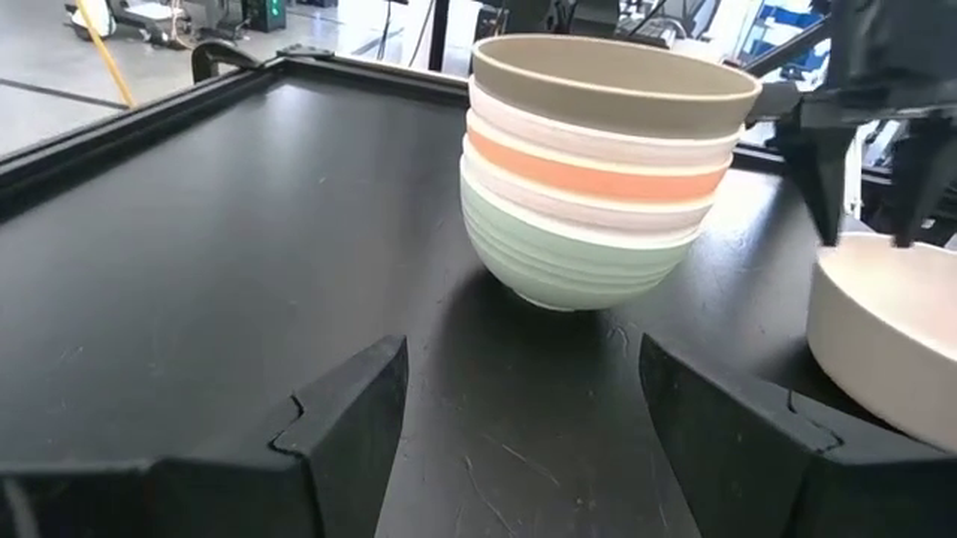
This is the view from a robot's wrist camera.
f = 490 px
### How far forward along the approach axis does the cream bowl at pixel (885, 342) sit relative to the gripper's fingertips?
The approach depth from the fingertips to the cream bowl at pixel (885, 342) is about 0.118 meters.

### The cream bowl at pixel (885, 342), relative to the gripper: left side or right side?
In this image, the cream bowl at pixel (885, 342) sits on the gripper's right.

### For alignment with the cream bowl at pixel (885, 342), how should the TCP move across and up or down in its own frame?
To center the cream bowl at pixel (885, 342) on the tool axis, the gripper moves 0.192 meters right and 0.059 meters down.

